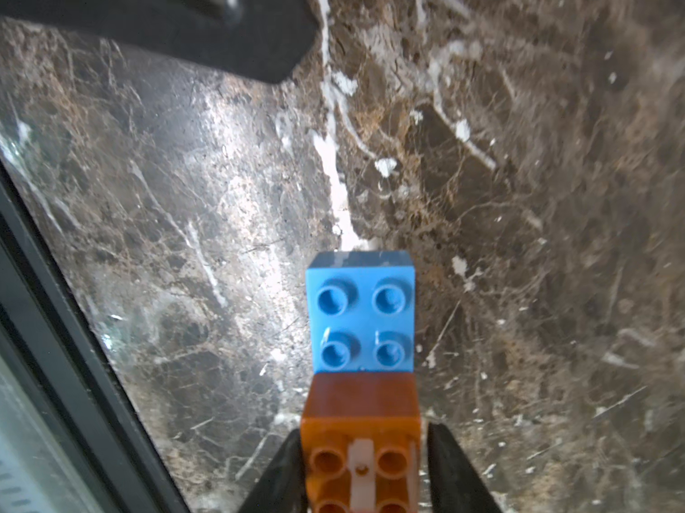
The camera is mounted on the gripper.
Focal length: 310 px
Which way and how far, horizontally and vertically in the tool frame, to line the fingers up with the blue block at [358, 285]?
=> 0.004 m left / 0.045 m up
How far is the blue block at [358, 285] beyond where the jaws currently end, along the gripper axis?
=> 0.015 m
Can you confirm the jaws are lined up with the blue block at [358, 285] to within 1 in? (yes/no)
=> No
